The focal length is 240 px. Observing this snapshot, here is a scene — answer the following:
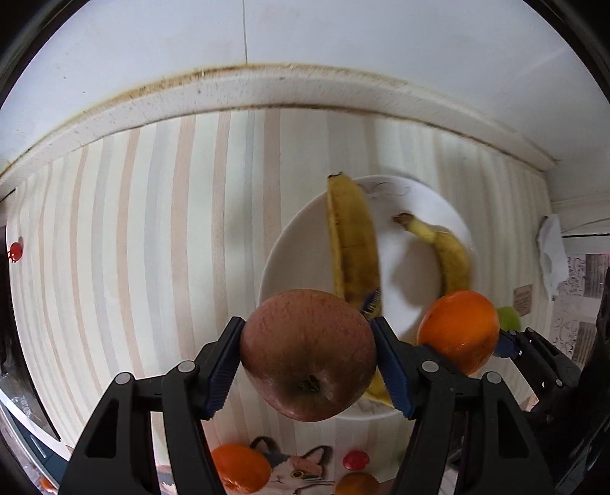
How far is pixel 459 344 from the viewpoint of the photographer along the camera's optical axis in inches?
4.08

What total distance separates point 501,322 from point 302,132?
292 mm

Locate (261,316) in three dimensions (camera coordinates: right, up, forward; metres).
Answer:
(-0.017, -0.022, 0.088)

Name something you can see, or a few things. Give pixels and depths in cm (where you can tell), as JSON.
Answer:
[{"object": "striped desk", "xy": [152, 228], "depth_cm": 17.1}, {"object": "small red fruit", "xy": [355, 459]}, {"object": "cat-patterned mat", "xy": [297, 470]}, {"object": "dull red apple", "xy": [308, 352], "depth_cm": 7.7}, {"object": "white plate", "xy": [415, 274], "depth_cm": 19.8}, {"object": "orange", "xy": [457, 329], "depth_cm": 10.7}]

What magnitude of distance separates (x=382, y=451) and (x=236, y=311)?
0.248 metres

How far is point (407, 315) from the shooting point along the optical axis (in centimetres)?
19.8

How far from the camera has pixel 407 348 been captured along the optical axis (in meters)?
0.082

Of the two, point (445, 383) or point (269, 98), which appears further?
point (269, 98)

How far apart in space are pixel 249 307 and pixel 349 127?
188 millimetres

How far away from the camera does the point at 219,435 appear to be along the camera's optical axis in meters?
0.178

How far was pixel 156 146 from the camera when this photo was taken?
0.170 meters

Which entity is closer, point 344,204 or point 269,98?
point 344,204

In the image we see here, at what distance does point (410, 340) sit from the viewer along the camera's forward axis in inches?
7.80

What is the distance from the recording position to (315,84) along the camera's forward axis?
0.522ft

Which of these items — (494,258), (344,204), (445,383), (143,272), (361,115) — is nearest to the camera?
(445,383)

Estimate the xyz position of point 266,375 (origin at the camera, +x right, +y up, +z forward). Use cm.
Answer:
(-1.5, -4.4, 8.0)

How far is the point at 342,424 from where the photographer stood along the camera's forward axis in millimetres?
196

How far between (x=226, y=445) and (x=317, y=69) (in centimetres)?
35.5
